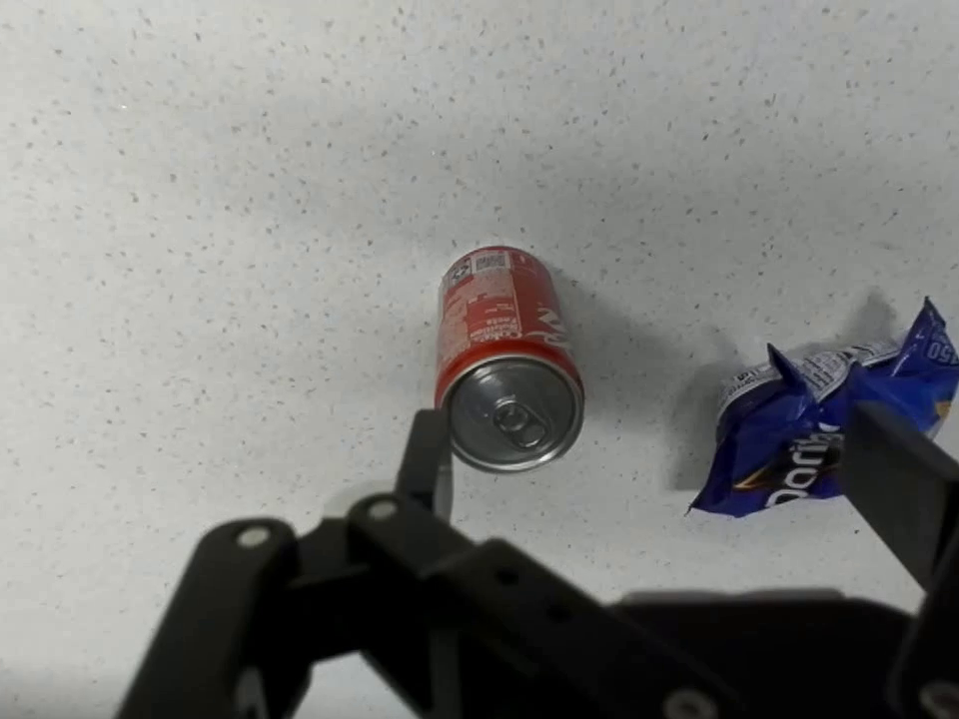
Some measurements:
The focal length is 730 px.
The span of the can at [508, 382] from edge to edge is 5.1 cm.
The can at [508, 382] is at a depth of 26.3 cm.
